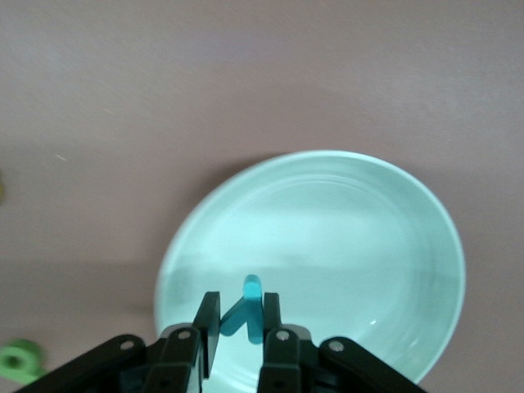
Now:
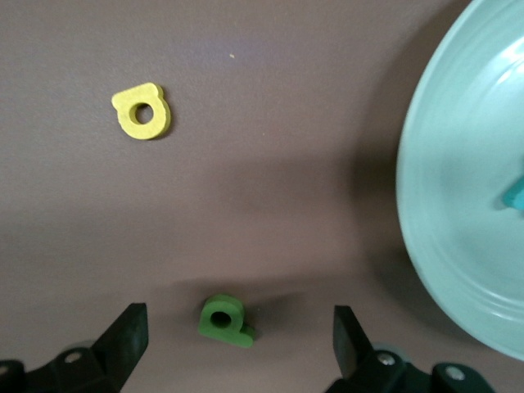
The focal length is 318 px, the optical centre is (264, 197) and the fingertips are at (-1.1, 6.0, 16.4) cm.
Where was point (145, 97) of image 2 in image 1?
out of view
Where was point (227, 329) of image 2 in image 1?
[18, 371]
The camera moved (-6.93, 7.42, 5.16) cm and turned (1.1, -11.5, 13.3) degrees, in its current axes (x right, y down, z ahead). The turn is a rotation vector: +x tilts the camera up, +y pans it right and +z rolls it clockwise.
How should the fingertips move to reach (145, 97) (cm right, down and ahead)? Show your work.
Same point in image 1: out of view, so can't triangulate
Depth by eye ≈ 15.3 cm
Right of the camera = (x − centre x) × depth ÷ focal length = (145 − 264) × 15.3 ÷ 318 = -5.7 cm
Down from the camera = (y − centre y) × depth ÷ focal length = (97 − 197) × 15.3 ÷ 318 = -4.8 cm
From the fingertips = (right, down, depth) − fingertips = (-5.7, -4.8, 15.3) − (-1.1, 6.0, 16.4) = (-4.6, -10.8, -1.1) cm
Would closing now pinch that exact spot? no
